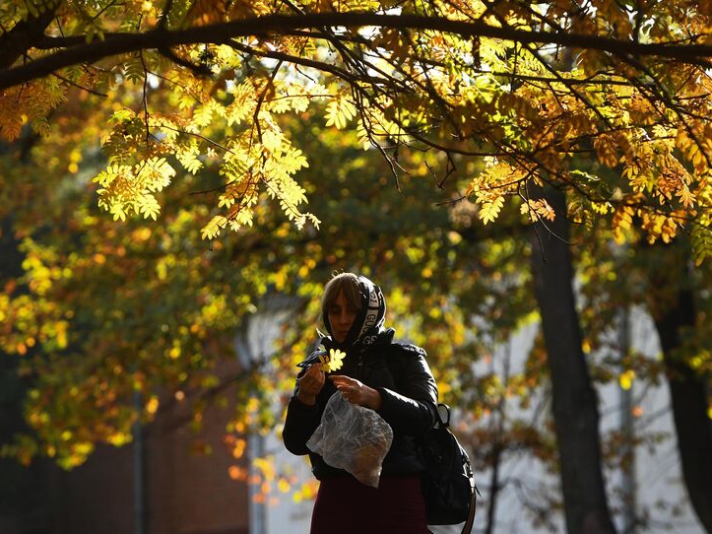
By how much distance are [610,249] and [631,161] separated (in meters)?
16.0

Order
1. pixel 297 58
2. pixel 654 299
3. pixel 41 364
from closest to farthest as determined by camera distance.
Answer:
pixel 297 58 → pixel 654 299 → pixel 41 364

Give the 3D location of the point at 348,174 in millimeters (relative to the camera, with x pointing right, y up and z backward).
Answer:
(-79, 920, -22750)

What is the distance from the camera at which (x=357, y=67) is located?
875cm

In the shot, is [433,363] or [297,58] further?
[433,363]

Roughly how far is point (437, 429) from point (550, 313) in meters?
10.7

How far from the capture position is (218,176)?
21.1 metres

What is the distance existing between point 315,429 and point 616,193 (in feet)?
45.7

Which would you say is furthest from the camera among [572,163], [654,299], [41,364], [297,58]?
[41,364]

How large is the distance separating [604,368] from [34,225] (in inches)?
268

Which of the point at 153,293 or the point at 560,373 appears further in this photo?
the point at 153,293

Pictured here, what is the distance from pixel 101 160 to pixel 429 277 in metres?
12.3

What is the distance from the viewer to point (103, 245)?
24.5 metres

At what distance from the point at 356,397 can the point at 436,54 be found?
5.34 ft

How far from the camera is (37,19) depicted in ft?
26.9

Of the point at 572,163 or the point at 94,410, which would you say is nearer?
the point at 572,163

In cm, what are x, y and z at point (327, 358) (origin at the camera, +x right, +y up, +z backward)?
(-10, -33, -823)

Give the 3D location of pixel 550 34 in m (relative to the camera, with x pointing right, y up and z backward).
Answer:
(0.59, 0.71, -6.94)

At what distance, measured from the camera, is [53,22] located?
34.6 ft

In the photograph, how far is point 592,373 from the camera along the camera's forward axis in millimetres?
24427

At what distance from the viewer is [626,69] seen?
8026mm

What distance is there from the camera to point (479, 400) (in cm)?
2538

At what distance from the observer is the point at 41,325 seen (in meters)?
24.8
